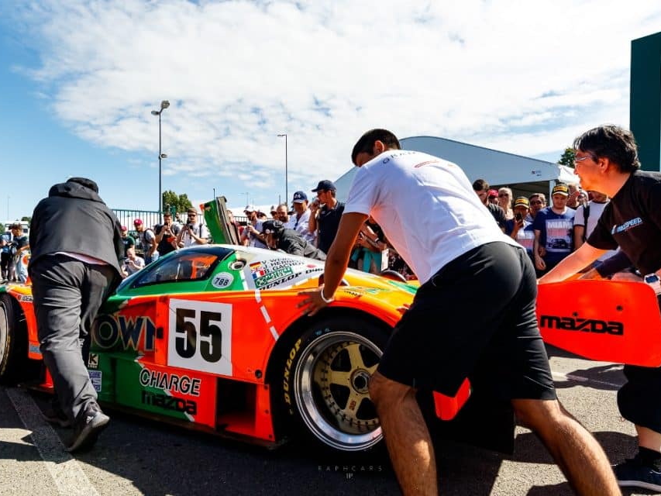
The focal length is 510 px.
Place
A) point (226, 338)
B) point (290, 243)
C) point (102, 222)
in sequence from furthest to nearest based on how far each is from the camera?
point (290, 243), point (102, 222), point (226, 338)

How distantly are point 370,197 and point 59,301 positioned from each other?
83.8 inches

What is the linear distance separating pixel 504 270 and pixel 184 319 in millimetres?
1969

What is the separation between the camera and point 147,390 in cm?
313

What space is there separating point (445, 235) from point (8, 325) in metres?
3.51

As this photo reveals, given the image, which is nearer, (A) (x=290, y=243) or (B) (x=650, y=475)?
(B) (x=650, y=475)

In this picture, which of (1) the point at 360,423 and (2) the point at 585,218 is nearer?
(1) the point at 360,423

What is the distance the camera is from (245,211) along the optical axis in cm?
1006

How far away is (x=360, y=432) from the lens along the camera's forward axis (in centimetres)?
254

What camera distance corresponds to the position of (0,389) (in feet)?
12.9

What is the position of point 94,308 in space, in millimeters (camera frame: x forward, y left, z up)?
(3263, 1480, -382)

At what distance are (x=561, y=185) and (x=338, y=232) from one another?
4.65 metres

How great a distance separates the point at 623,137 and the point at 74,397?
302 centimetres

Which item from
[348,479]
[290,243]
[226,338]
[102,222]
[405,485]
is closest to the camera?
[405,485]

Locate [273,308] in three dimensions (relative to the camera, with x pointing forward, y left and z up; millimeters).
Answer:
(2669, 292, -316)

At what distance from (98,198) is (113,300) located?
686 millimetres

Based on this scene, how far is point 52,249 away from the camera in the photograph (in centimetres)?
308

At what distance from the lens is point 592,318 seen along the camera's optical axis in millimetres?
2106

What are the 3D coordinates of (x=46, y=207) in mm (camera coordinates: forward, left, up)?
(3245, 1765, 253)

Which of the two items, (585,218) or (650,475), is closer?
(650,475)

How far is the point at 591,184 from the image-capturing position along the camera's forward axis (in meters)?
2.28

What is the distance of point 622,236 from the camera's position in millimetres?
2310

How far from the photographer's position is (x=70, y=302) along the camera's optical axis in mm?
3084
